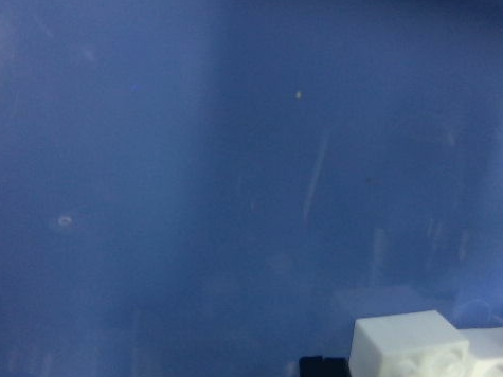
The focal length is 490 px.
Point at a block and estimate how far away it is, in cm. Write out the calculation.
Pixel: (407, 358)
Edge pixels: (349, 358), (465, 373)
Size in pixels = √((465 - 349)² + (373 - 358)²) = 117 px
Physical size ≈ 3.7 cm
Distance = focal length × physical size / size in pixels = 490 × 3.7 / 117 = 15.5 cm
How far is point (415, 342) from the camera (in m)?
0.153
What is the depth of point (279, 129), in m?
0.130
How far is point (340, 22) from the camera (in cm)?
12.5
